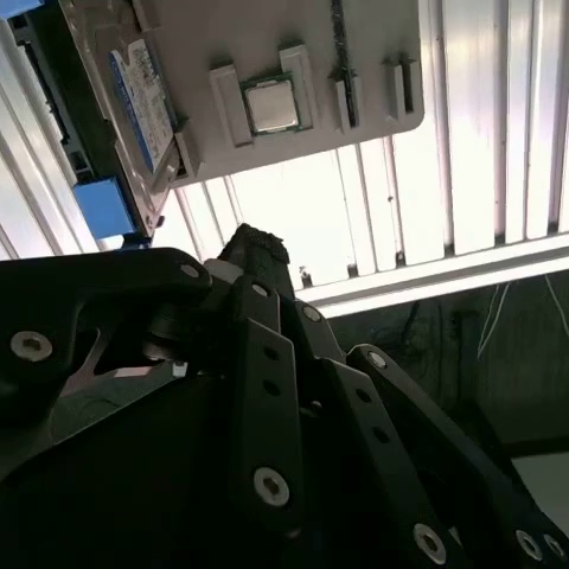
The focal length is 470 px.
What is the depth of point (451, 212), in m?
0.37
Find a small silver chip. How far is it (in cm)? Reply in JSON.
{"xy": [270, 101], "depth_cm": 31.6}
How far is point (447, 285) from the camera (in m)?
0.40
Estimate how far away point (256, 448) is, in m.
0.07
